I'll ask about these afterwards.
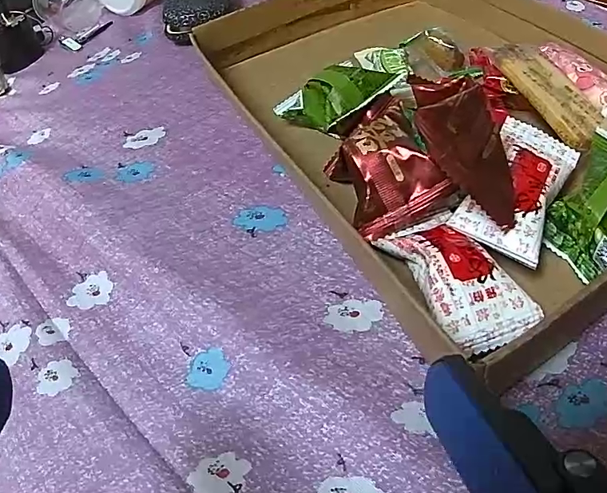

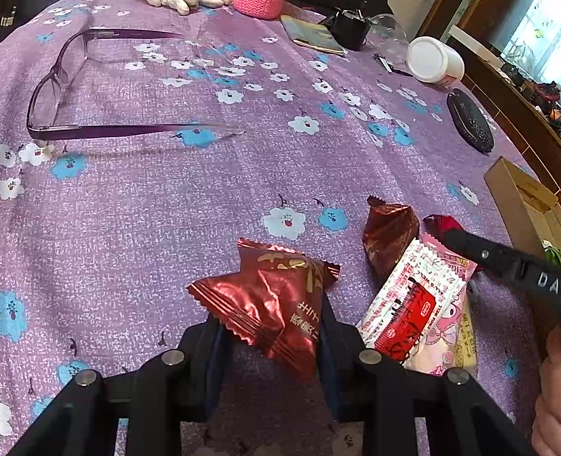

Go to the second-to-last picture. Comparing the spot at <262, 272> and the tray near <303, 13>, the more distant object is the tray near <303, 13>.
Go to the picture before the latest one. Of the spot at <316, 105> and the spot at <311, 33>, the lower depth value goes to the spot at <316, 105>.
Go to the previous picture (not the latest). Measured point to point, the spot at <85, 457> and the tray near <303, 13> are 33.0cm apart.
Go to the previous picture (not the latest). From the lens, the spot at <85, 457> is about 16.1cm away.
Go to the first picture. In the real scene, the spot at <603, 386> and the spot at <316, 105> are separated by 19.3cm, point to point.
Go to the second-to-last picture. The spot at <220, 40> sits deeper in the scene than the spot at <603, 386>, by 18.5cm.
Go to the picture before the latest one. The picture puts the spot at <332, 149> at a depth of 25.5cm.
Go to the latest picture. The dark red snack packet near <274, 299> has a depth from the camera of 10.1cm.
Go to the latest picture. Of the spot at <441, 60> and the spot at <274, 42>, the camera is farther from the spot at <441, 60>.
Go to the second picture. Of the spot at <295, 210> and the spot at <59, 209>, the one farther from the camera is the spot at <295, 210>.
